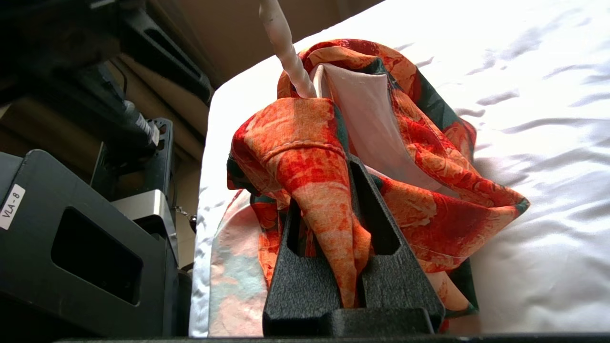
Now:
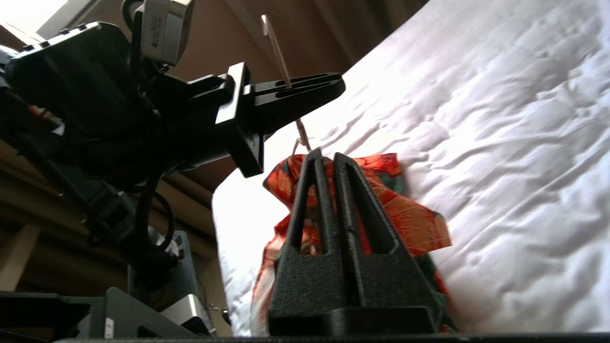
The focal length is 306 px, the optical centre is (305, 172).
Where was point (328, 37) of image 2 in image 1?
out of view
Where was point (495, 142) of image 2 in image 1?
[586, 115]
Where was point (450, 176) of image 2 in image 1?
[507, 141]
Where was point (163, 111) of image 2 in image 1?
out of view
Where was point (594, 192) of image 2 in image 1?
out of view
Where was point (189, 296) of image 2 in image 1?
[156, 192]
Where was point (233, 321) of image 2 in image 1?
[198, 232]
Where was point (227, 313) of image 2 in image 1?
[194, 221]
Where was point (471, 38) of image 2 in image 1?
out of view
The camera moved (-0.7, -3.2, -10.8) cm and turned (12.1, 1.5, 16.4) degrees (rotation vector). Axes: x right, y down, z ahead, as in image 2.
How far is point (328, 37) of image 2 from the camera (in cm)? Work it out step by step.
In image 1: out of view, so can't triangulate
Estimated depth ≈ 160.3 cm
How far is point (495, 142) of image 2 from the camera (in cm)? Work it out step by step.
In image 1: (586, 115)
Lens distortion: small
Without the rotation = (586, 115) rotated by (-12.1, -1.5, -16.4) degrees = (544, 109)
Parallax in x = 544 − 495 = 49 px
Pixels from centre = 544 − 305 = 239 px
Depth = (focal length × move right − pixels from centre × move ahead) ÷ parallax = (306 × (-0.7) − 239 × (-10.8)) ÷ 49 = (-214.2 − (-2581.2)) ÷ 49 = 2367 ÷ 49 = 48.3 cm
